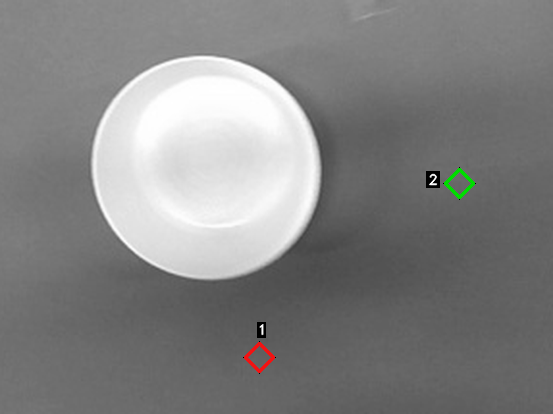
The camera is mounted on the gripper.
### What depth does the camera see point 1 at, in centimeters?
46.0 cm

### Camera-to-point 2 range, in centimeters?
43.2 cm

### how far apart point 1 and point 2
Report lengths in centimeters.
15.6 cm

